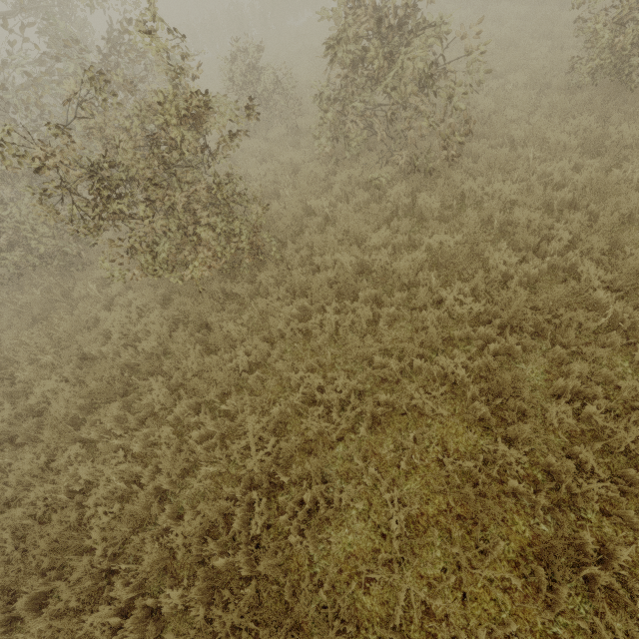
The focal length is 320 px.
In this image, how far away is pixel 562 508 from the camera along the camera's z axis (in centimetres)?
341

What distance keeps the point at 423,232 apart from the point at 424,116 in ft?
7.67

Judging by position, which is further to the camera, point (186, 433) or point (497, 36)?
point (497, 36)

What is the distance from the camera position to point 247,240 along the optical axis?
5.74m

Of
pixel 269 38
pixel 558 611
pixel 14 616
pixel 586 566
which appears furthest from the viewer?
pixel 269 38

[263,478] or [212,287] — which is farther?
[212,287]

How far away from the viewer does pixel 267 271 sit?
21.4 ft

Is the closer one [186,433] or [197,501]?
[197,501]

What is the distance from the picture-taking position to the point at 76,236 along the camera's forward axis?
8.30m

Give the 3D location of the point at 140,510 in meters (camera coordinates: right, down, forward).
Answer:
(-2.59, 2.77, 4.62)

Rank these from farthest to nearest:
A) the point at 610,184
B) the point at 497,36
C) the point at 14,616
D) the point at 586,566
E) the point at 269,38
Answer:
the point at 269,38, the point at 497,36, the point at 610,184, the point at 14,616, the point at 586,566

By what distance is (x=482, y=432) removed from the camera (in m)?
4.34

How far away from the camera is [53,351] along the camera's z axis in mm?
6902

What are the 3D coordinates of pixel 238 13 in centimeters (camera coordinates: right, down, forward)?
(-464, -1745, 1822)

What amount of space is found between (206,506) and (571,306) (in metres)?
6.13

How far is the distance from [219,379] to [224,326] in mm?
1307

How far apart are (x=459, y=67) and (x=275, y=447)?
1257cm

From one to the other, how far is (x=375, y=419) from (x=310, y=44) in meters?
16.3

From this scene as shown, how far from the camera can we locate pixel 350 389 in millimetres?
4988

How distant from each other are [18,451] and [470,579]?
24.0 feet

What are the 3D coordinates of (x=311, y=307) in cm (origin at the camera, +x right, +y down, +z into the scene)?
(-16, -23, 596)

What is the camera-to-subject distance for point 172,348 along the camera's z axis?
575 cm

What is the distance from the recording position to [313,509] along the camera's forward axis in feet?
14.1
